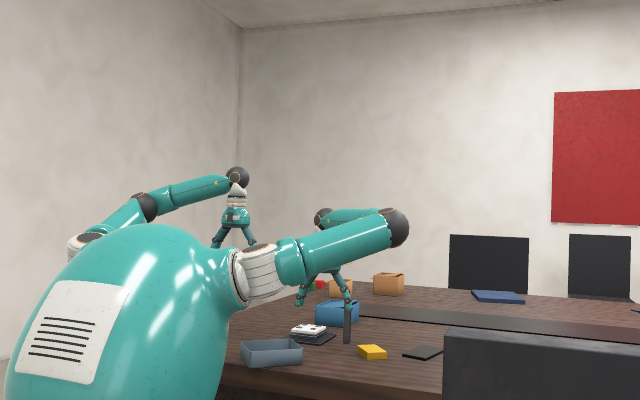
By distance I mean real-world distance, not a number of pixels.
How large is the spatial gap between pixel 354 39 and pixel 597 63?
8.943 feet

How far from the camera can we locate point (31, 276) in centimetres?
429.8

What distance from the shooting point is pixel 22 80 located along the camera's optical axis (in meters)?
4.175

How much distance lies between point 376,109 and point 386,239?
5548 millimetres

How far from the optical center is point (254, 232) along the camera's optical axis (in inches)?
282.01

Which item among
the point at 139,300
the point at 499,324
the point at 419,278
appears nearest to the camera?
the point at 139,300

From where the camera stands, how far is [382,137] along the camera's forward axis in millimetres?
6620

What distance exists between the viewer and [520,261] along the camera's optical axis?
3700 millimetres

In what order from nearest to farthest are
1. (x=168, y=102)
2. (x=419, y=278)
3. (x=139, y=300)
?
(x=139, y=300)
(x=168, y=102)
(x=419, y=278)

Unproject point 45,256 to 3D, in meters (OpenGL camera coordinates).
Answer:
(-2.190, -0.451, -4.419)

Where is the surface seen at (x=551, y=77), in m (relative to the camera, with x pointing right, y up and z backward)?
(2.506, 1.326, -5.996)

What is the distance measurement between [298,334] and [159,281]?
0.799 m

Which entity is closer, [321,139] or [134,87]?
[134,87]

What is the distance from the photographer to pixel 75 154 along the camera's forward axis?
468.7 cm

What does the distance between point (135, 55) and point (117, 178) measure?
122.0 centimetres

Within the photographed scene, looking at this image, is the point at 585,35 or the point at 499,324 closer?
the point at 499,324

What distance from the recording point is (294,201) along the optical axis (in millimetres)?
6984

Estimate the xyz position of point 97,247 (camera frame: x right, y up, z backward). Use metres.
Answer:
(-0.451, -0.096, -1.124)

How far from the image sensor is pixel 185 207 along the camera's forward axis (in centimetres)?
623.5

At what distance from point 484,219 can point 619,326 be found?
13.261 ft

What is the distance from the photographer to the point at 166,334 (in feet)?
3.301

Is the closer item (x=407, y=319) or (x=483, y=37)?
(x=407, y=319)

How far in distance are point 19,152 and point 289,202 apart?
3.426 m
